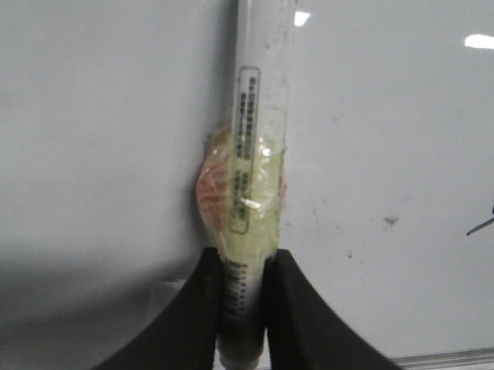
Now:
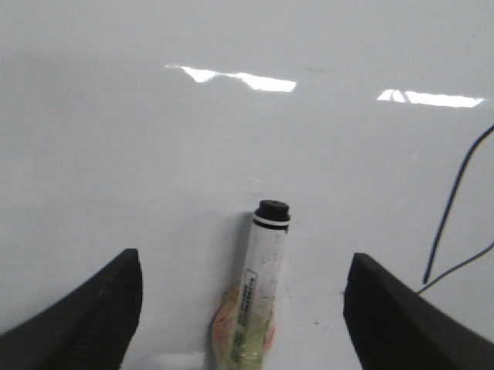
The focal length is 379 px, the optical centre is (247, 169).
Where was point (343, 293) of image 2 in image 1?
[388, 220]
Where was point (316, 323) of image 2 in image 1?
[349, 256]
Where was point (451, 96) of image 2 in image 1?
out of view
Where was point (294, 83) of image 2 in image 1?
out of view
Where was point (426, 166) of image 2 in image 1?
out of view
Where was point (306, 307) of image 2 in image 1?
[337, 235]
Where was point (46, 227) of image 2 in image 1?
out of view
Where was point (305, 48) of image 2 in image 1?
out of view
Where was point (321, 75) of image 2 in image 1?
out of view
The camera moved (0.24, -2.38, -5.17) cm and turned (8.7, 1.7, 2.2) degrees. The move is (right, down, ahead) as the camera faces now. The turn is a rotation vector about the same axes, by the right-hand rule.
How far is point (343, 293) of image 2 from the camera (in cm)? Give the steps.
Same point in image 1: (388, 220)
Lens distortion: small
Corrected for the turn = (388, 220) rotated by (-8.7, -1.7, -2.2) degrees = (383, 274)
Parallax in x = 383 − 343 = 40 px
Pixels from centre = 383 − 247 = 136 px
Depth = (focal length × move right − pixels from centre × move ahead) ÷ parallax = (379 × 0.24 − 136 × (-5.17)) ÷ 40 = (90.96 − (-703.12)) ÷ 40 = 794.08 ÷ 40 = 19.9 cm
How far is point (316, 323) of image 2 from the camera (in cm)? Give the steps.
Same point in image 1: (349, 256)
Lens distortion: small
Corrected for the turn = (349, 256) rotated by (-8.7, -1.7, -2.2) degrees = (346, 314)
Parallax in x = 346 − 316 = 30 px
Pixels from centre = 346 − 247 = 99 px
Depth = (focal length × move right − pixels from centre × move ahead) ÷ parallax = (379 × 0.24 − 99 × (-5.17)) ÷ 30 = (90.96 − (-511.83)) ÷ 30 = 602.79 ÷ 30 = 20.1 cm
